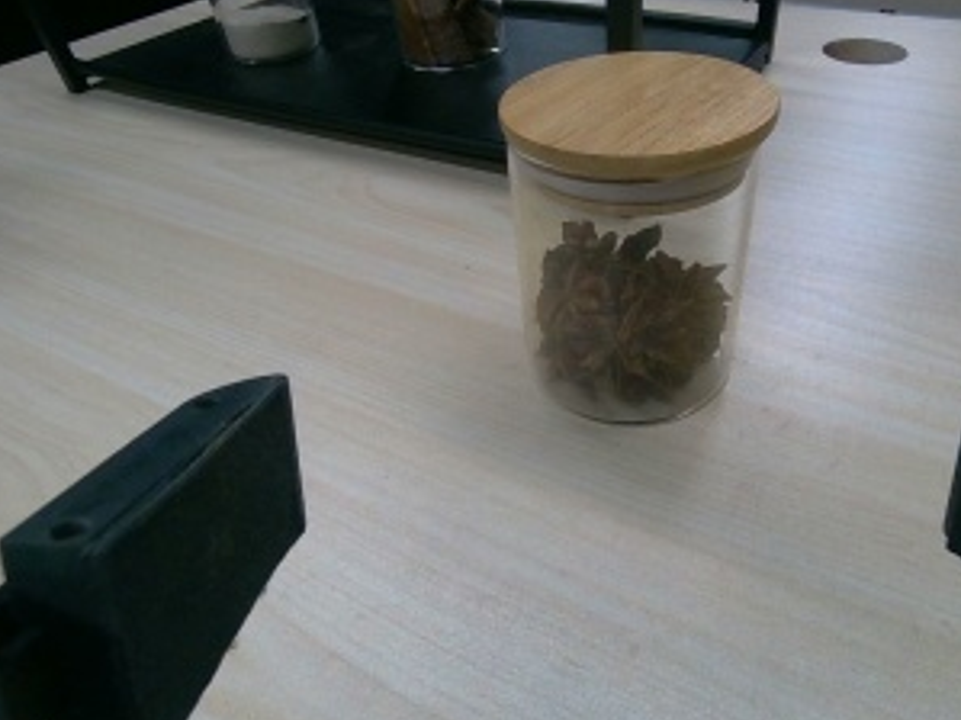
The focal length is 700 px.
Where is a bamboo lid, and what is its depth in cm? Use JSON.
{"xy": [644, 114], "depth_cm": 16.2}
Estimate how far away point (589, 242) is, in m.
0.166
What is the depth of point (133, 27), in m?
0.553
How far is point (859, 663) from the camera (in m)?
0.149
